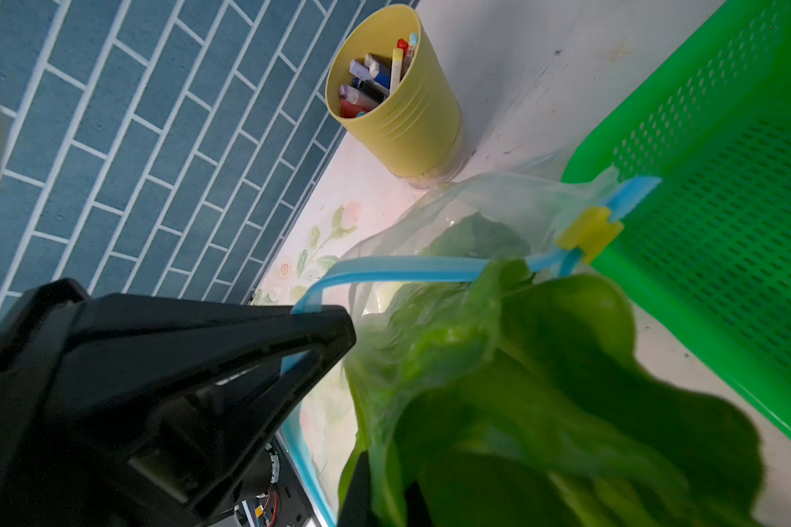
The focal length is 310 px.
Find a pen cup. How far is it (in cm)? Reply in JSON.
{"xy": [409, 131], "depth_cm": 31.8}
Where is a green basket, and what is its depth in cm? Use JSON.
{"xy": [709, 255], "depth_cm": 25.6}
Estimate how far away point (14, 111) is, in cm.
34.5
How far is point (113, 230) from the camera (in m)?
0.460
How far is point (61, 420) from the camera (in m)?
0.068
